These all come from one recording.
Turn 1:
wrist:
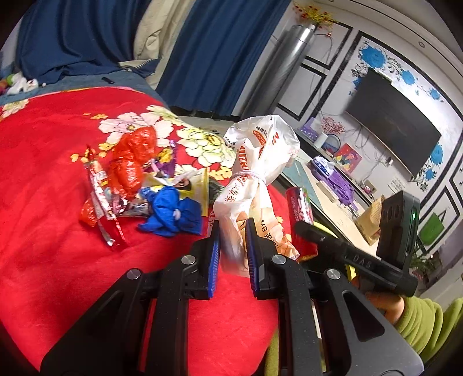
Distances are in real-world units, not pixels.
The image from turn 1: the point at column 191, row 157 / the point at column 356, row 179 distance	218.5 cm
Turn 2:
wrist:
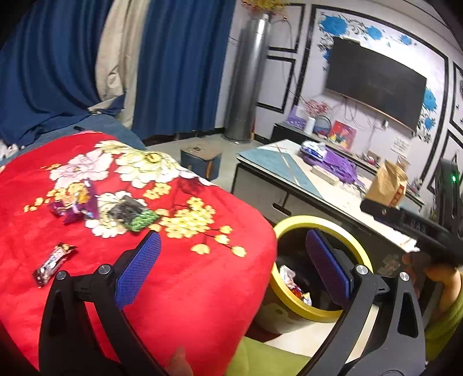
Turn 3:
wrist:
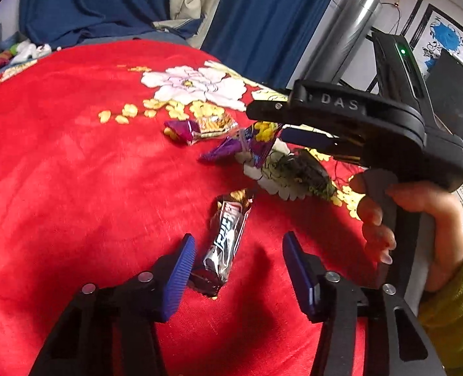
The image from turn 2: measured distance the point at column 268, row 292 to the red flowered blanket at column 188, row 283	20.2 cm
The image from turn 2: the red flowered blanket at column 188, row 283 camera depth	16.2 cm
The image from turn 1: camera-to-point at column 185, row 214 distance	21.4 cm
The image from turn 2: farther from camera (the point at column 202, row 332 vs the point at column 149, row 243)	the point at column 202, row 332
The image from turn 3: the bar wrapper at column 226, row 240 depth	11.5 cm
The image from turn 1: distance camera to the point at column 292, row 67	186.2 cm
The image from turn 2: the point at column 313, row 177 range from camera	83.9 cm
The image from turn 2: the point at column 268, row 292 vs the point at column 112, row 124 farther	the point at column 112, row 124
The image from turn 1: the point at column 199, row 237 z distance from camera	21.6 cm
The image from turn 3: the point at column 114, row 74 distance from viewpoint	22.9 cm
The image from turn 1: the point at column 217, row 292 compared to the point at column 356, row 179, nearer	the point at column 217, row 292
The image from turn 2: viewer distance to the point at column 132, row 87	129.0 cm
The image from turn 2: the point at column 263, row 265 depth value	21.9 cm
